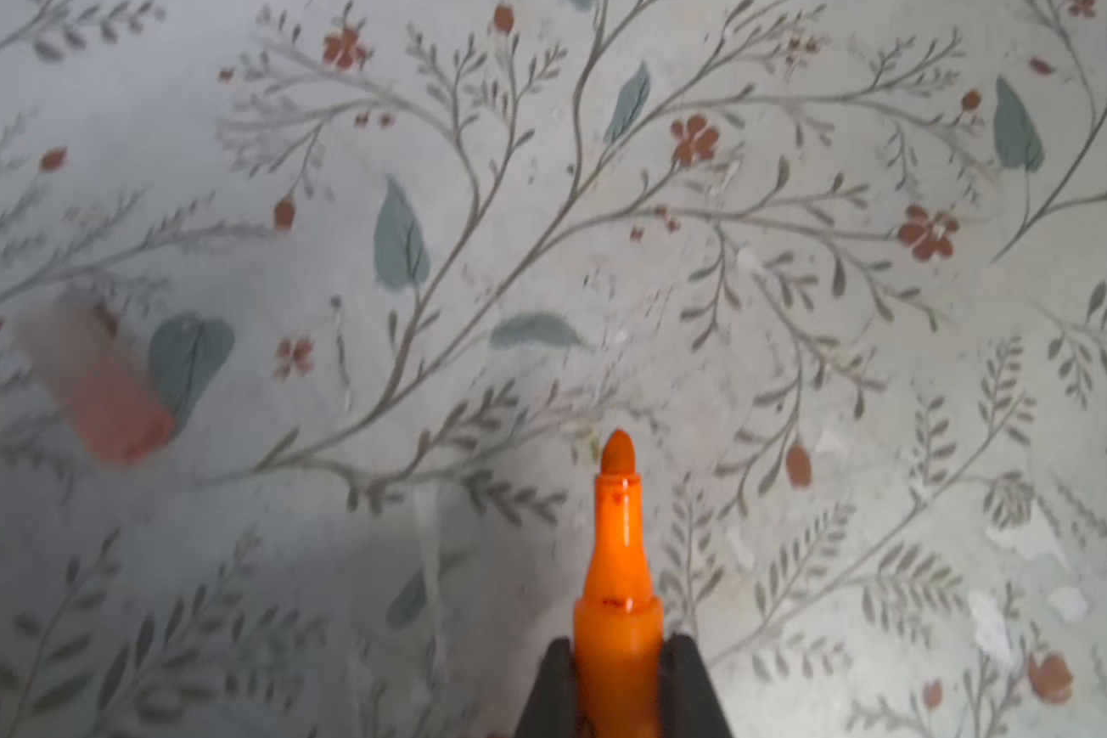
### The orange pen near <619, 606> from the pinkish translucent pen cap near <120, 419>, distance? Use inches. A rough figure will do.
5 in

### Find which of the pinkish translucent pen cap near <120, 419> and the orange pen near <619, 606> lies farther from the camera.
the pinkish translucent pen cap

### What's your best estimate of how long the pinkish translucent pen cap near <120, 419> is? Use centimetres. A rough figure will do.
5 cm

